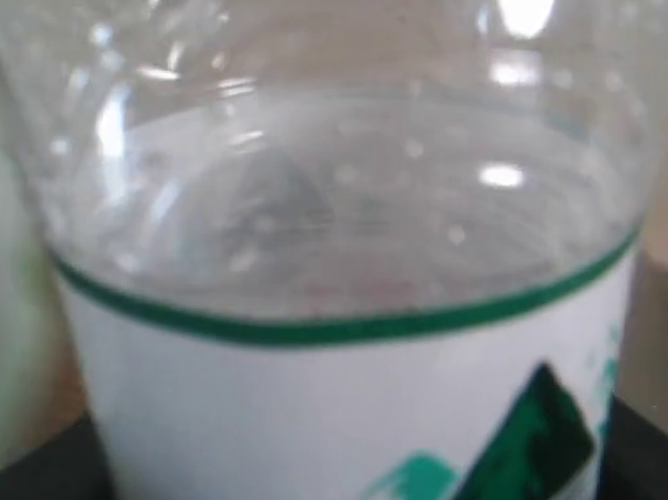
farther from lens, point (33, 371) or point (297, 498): point (33, 371)
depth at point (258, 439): 6.4 cm
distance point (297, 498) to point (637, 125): 36.9 cm
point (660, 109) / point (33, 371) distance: 36.0 cm
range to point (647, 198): 35.8 cm
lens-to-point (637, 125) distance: 36.9 cm
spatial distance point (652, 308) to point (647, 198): 6.2 cm
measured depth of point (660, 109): 38.0 cm
